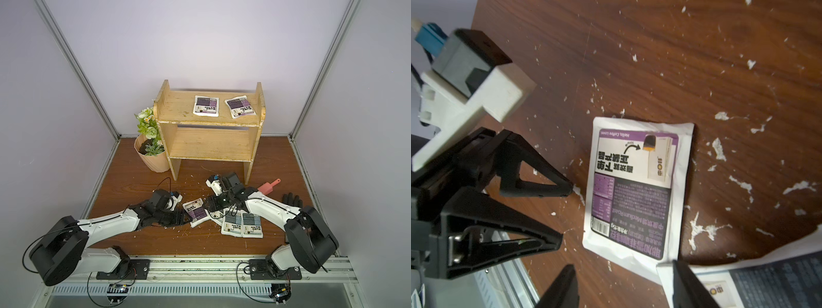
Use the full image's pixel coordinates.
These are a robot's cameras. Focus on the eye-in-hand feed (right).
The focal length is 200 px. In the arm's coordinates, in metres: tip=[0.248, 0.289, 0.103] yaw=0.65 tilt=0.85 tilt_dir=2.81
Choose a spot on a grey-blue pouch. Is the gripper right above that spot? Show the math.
Grey-blue pouch: pixel (786, 291)
Going straight down, the gripper lands at: (667, 248)
Error right in the picture ≈ 0.071 m
Error up in the picture ≈ -0.015 m
Picture right, in the arm's axes = (cos(yaw), sin(yaw)) = (cos(0.65), sin(0.65)) = (0.796, 0.605)
Picture up, in the arm's axes = (-sin(yaw), cos(yaw)) = (-0.605, 0.796)
Move = error right × picture right + error up × picture up = 0.071 × (0.796, 0.605) + (-0.015) × (-0.605, 0.796) = (0.066, 0.031) m
Goal = tip + move = (0.248, 0.289) + (0.066, 0.031) = (0.314, 0.320) m
Distance to move = √(0.066² + 0.031²) = 0.073 m
Lined up (within 0.02 m)? 0.073 ≥ 0.02, so no
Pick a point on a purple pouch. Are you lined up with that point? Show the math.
Purple pouch: pixel (635, 193)
Going straight down, the gripper lands at: (667, 248)
Error right in the picture ≈ -0.026 m
Error up in the picture ≈ 0.041 m
Picture right, in the arm's axes = (cos(yaw), sin(yaw)) = (cos(0.65), sin(0.65)) = (0.796, 0.605)
Picture up, in the arm's axes = (-sin(yaw), cos(yaw)) = (-0.605, 0.796)
Move = error right × picture right + error up × picture up = -0.026 × (0.796, 0.605) + 0.041 × (-0.605, 0.796) = (-0.046, 0.017) m
Goal = tip + move = (0.248, 0.289) + (-0.046, 0.017) = (0.202, 0.306) m
Distance to move = √((-0.046)² + 0.017²) = 0.049 m
Lined up (within 0.02 m)? 0.049 ≥ 0.02, so no
